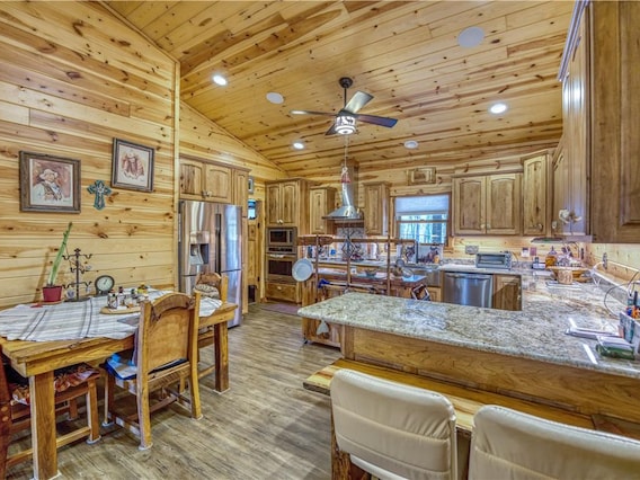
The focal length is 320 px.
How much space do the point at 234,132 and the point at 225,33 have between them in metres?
2.32

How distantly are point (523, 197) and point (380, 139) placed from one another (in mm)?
2268

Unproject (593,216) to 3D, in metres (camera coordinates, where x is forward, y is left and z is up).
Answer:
(1.16, -1.01, 0.09)

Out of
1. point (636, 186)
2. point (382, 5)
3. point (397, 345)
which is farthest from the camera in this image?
point (382, 5)

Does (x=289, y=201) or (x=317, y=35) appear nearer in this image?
(x=317, y=35)

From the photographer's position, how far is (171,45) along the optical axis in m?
3.61

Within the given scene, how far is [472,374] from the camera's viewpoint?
1447 mm

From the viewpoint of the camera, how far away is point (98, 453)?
6.88 feet

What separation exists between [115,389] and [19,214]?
1693mm

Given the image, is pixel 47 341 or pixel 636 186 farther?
pixel 47 341

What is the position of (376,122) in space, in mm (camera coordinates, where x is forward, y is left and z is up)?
(3136, -564, 1166)

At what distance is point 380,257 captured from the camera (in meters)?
5.74

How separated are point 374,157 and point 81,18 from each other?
4.29 meters

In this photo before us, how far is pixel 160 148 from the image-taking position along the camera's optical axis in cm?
361

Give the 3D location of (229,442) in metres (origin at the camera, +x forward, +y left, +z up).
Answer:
(2.23, 0.63, -1.41)

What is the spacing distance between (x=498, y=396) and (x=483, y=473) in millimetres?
578

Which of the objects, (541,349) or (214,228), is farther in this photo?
(214,228)

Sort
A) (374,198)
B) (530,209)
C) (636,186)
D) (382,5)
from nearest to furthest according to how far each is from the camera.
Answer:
1. (636,186)
2. (382,5)
3. (530,209)
4. (374,198)

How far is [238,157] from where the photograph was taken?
5.92 m

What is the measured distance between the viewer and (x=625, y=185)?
43.3 inches

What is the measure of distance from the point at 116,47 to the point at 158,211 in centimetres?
167

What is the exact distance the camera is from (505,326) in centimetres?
153

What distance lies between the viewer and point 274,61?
3767 millimetres
